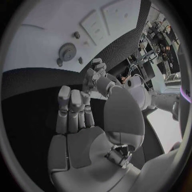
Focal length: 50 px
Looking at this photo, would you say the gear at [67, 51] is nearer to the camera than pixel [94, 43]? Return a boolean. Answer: true
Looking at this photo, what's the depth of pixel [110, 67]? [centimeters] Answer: 55 cm
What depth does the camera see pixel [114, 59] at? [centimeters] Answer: 41 cm
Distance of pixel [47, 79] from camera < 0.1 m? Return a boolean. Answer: false
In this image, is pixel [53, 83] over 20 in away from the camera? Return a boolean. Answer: false
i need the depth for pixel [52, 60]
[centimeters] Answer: 14 cm
